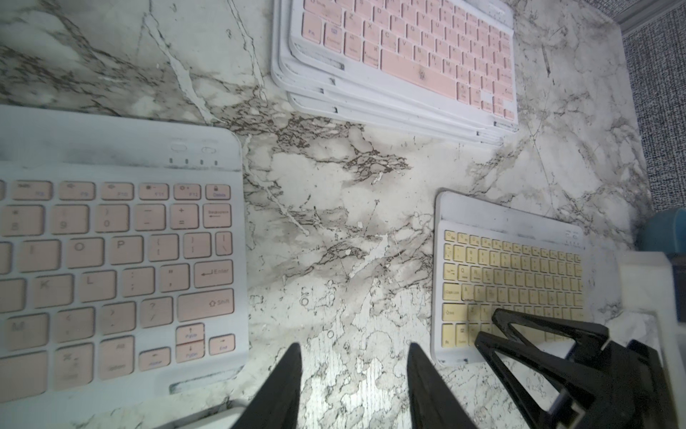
what depth is the yellow keypad seen at x=493, y=277 at
Report lengths in millimeters. Return JSON. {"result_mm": 246}
Which one is farther, camera-wise: the spot at x=218, y=45 or the spot at x=547, y=251? Return JSON. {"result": "spot at x=547, y=251"}
What's the 3D distance the spot at x=531, y=42 to the yellow keypad seen at x=493, y=277 (millimeters)? Return JSON. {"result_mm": 314}
